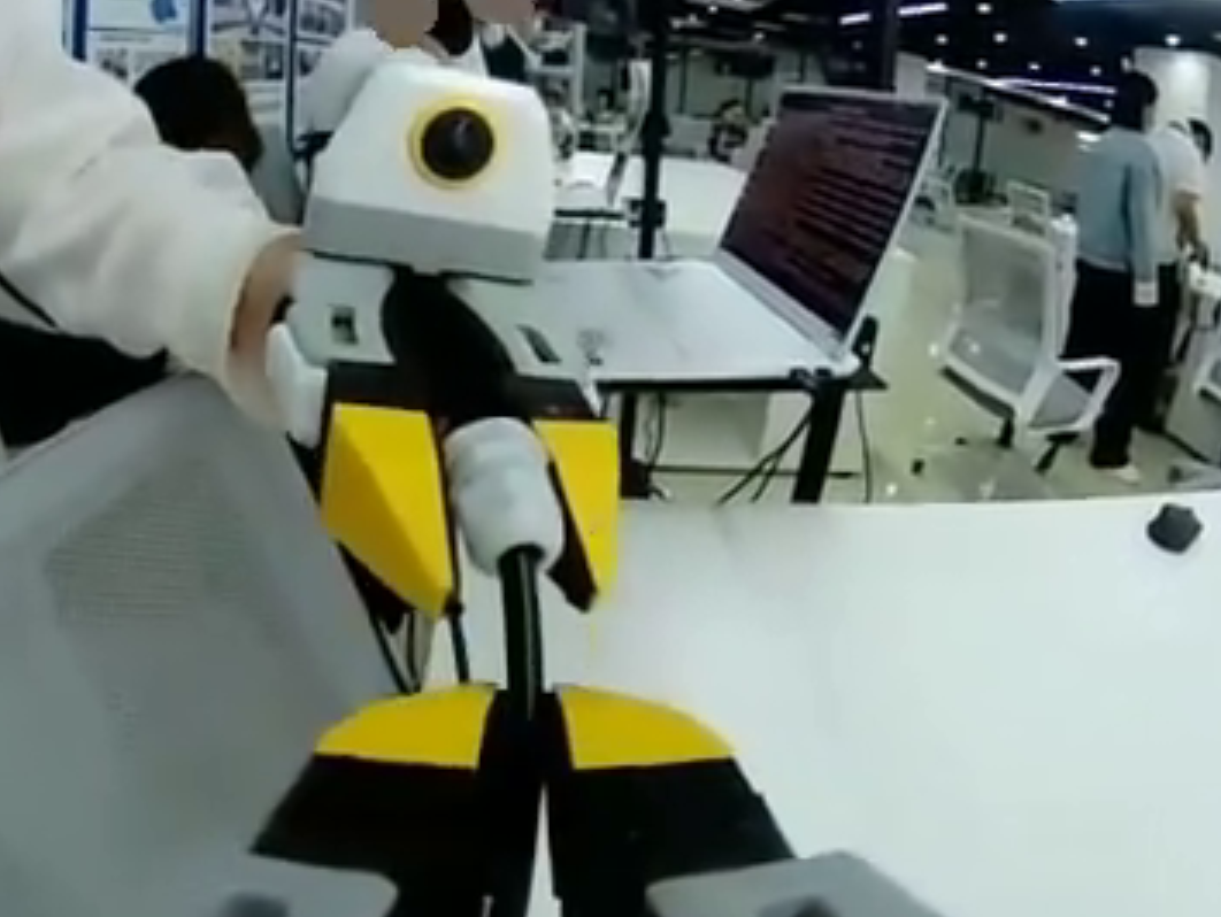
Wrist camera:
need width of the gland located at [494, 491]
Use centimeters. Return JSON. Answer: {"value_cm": 2.0}
